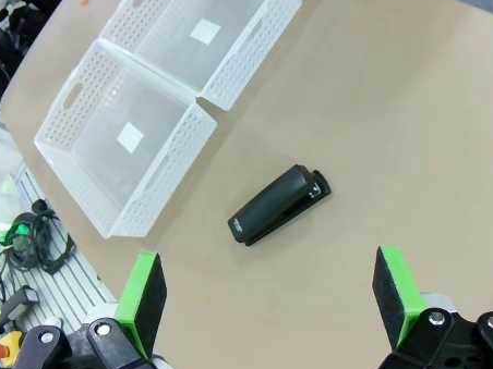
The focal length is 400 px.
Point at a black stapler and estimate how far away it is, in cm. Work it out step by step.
Pixel: (298, 188)
Opposite edges: (232, 232), (320, 174)
Apparent size = sqrt((320 - 232)^2 + (232 - 174)^2) = 105 px
Real size: about 11.9 cm
Depth = focal length * real size / apparent size = 400 * 11.9 / 105 = 45.3 cm
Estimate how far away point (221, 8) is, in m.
0.615
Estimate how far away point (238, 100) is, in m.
0.541
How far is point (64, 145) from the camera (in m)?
0.659
